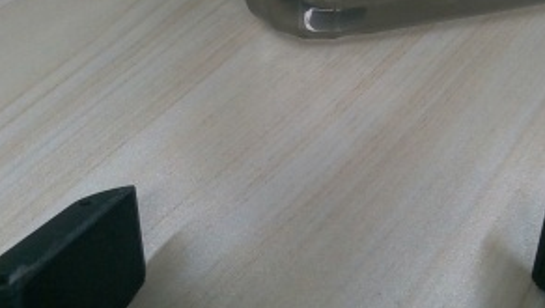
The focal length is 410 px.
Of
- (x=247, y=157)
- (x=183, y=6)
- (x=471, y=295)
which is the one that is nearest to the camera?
(x=471, y=295)

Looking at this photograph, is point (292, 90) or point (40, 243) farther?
point (292, 90)

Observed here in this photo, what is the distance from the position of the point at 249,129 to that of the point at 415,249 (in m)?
0.055

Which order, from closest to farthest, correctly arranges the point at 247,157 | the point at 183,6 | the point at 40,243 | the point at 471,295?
the point at 40,243, the point at 471,295, the point at 247,157, the point at 183,6

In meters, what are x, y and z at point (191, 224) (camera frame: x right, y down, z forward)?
(-0.020, 0.018, 0.104)

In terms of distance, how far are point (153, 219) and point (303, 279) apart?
0.041 metres

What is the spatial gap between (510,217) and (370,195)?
36 millimetres

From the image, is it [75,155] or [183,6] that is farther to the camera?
[183,6]

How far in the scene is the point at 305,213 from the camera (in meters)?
0.103

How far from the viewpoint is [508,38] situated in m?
0.129

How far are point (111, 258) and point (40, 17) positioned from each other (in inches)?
4.15

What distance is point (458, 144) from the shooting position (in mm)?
111

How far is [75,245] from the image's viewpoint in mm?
66

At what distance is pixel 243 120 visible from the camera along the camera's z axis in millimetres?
118

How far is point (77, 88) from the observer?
12.7 cm

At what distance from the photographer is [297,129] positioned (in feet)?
0.381

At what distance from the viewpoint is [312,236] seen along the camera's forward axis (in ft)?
0.329

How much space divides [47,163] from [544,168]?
136 millimetres

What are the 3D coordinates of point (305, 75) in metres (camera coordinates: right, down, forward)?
(0.010, -0.024, 0.125)

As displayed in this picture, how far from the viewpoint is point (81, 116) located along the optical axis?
0.122 meters

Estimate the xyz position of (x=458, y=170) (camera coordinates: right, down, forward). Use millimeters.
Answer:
(51, 5, 107)

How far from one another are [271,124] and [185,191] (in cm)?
3.0
